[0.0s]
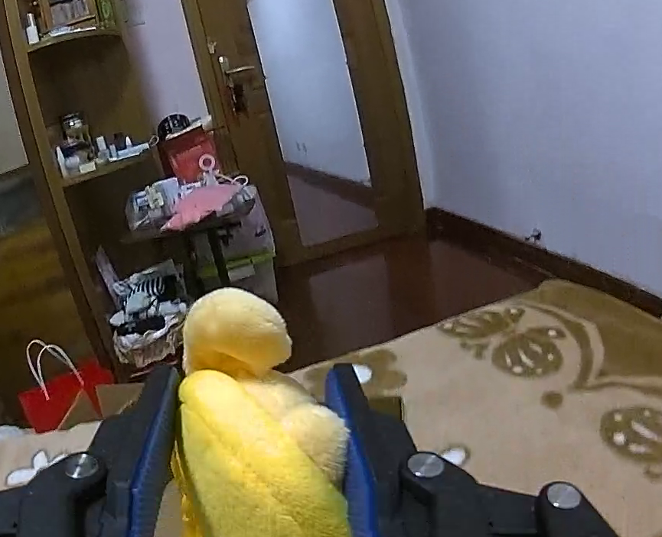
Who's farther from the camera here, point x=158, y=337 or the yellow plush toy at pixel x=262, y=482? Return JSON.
{"answer": "point x=158, y=337"}
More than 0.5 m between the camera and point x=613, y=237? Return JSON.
{"answer": true}
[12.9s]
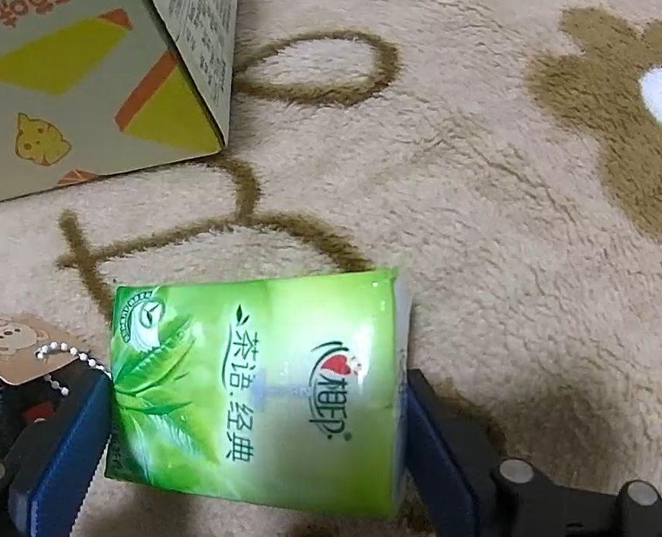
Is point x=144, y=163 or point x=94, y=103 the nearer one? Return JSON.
{"answer": "point x=94, y=103"}
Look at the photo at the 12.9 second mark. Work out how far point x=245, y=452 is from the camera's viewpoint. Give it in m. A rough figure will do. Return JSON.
{"answer_m": 0.1}
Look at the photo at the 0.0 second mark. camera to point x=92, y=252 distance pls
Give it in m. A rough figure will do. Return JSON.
{"answer_m": 1.4}
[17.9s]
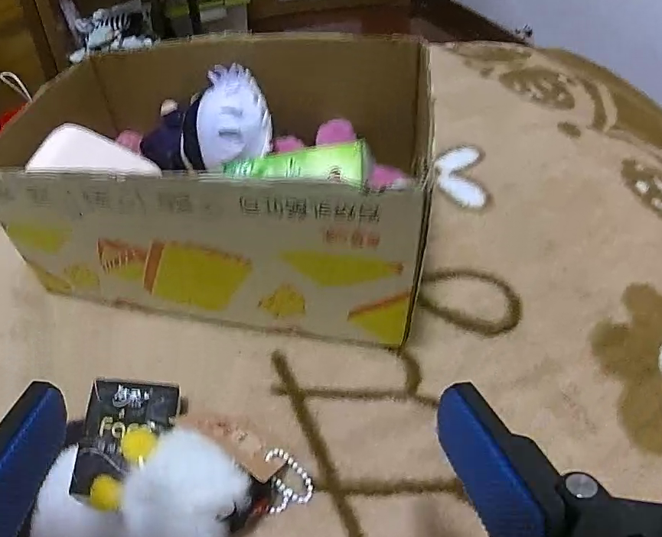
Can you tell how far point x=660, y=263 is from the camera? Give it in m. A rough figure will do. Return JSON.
{"answer_m": 0.3}
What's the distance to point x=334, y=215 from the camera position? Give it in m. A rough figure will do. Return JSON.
{"answer_m": 0.2}
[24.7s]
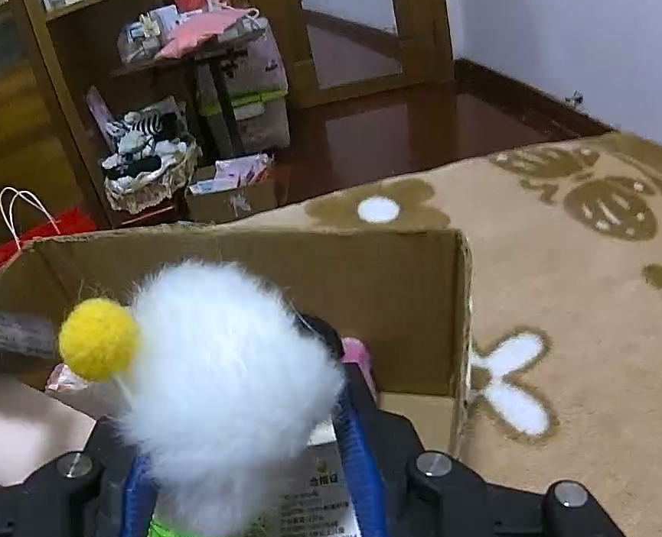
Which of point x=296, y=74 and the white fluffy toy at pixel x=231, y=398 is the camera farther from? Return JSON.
{"answer": "point x=296, y=74"}
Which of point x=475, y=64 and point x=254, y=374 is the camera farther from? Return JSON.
{"answer": "point x=475, y=64"}
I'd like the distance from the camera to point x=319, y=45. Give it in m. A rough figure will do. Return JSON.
{"answer_m": 1.8}
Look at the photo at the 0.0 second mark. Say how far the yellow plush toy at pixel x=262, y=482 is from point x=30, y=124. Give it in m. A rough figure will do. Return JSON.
{"answer_m": 1.4}
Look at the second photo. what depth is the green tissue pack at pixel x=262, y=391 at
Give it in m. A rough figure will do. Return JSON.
{"answer_m": 0.1}
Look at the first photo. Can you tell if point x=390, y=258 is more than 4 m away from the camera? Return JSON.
{"answer": false}
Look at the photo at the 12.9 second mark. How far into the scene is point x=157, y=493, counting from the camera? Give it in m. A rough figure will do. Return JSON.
{"answer_m": 0.1}
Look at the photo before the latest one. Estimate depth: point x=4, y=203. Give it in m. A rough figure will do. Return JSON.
{"answer_m": 0.2}
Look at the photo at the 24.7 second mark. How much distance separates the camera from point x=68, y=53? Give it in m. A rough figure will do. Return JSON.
{"answer_m": 1.1}
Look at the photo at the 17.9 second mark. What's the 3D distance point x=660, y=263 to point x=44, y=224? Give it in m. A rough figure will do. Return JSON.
{"answer_m": 0.4}
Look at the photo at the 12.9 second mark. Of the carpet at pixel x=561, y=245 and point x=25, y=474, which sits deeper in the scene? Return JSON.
{"answer": "carpet at pixel x=561, y=245"}
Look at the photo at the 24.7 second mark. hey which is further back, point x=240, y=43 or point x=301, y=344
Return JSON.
{"answer": "point x=240, y=43"}
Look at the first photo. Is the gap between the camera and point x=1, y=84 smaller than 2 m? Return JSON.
{"answer": true}
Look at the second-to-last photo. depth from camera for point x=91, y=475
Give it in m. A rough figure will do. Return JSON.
{"answer_m": 0.2}
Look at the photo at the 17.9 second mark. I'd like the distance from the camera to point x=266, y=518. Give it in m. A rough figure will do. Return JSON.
{"answer_m": 0.2}
